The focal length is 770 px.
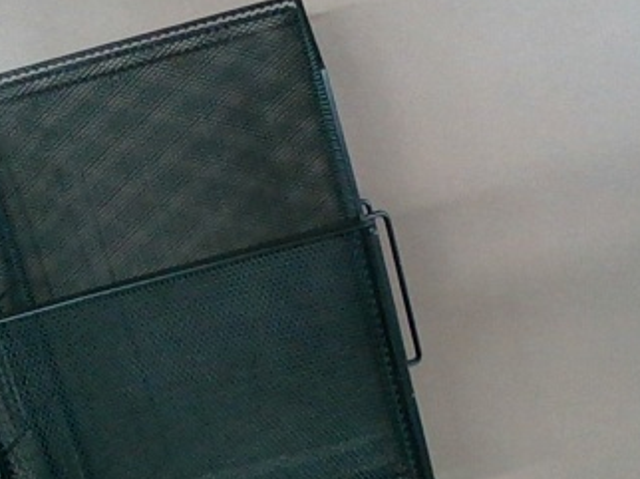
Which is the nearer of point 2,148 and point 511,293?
point 2,148

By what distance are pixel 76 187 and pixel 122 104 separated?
6.8cm

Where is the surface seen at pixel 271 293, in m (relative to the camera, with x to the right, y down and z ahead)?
(-0.036, 0.039, 0.553)

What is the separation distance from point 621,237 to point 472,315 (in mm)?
122

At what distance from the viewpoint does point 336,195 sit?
0.556 metres

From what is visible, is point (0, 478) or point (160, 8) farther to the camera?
point (160, 8)

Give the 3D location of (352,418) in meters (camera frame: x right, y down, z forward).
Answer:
(0.023, 0.132, 0.572)

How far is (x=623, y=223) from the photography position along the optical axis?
57.9cm

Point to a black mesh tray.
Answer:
(152,281)

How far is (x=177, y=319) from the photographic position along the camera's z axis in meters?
0.551

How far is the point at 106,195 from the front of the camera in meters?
0.540

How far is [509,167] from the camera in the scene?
565 mm

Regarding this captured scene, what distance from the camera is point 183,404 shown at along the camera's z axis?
0.560 m

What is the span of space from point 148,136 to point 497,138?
0.249 metres

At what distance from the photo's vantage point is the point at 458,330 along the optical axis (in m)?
0.582

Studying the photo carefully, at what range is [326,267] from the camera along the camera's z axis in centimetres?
55.0

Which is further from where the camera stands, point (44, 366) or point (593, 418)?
point (593, 418)

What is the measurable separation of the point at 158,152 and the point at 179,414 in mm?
193
